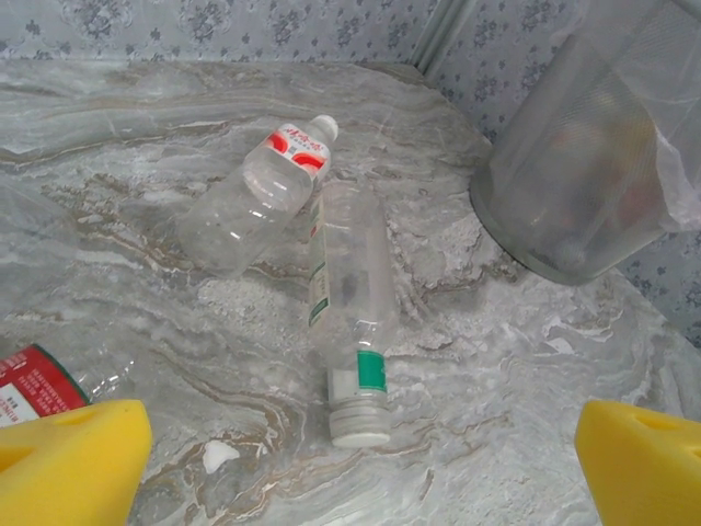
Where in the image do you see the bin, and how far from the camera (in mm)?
(581, 164), 439 mm

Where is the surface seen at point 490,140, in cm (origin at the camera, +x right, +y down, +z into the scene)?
(24.1, -22.0, 76.9)

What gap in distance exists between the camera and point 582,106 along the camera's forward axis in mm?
425

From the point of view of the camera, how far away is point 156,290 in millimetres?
314

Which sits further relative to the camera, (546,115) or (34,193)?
(546,115)

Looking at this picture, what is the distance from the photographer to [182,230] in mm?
318

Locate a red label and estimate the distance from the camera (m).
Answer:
[33, 378], 0.198 m

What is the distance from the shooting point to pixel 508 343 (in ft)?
1.40

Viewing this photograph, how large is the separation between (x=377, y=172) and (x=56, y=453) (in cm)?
47.5

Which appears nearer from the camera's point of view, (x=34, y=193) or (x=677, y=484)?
(x=677, y=484)

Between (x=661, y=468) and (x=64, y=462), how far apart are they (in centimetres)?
9.7

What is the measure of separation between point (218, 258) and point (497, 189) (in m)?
0.35

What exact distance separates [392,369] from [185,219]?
20.0cm

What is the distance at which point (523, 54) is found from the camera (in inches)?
27.09

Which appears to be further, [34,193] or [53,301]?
[34,193]

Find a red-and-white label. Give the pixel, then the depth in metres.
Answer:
(287,148), 0.377 metres

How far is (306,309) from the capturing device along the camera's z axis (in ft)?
1.17

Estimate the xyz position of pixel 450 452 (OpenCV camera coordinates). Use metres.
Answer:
(0.073, 0.145, 0.330)

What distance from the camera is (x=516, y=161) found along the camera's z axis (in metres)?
0.50

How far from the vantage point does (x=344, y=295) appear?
0.31 m
